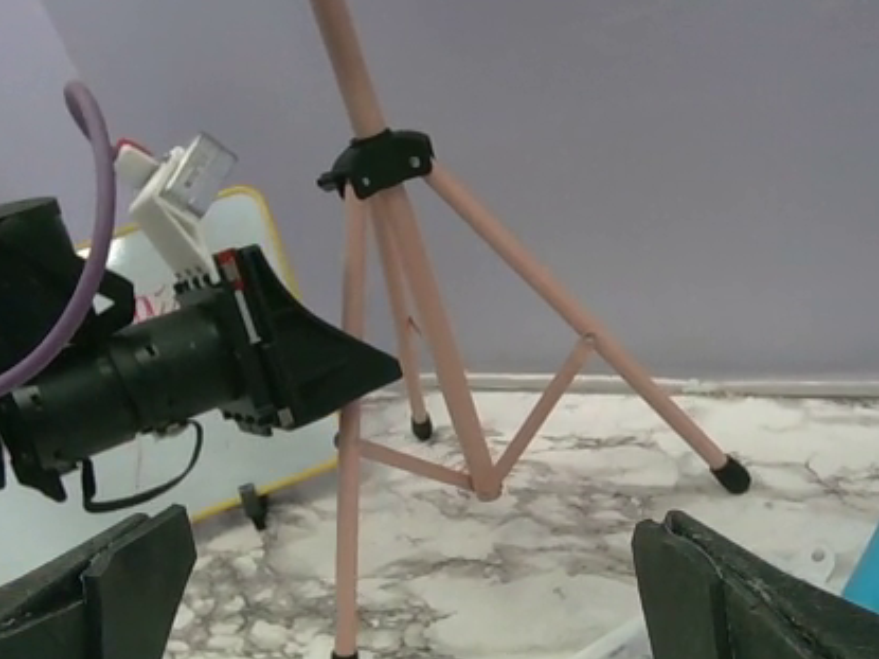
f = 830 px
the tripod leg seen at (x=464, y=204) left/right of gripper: Right.
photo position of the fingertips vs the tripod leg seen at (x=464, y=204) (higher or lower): Lower.
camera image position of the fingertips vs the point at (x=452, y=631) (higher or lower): Higher.
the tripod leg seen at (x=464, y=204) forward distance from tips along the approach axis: 34.2 centimetres.
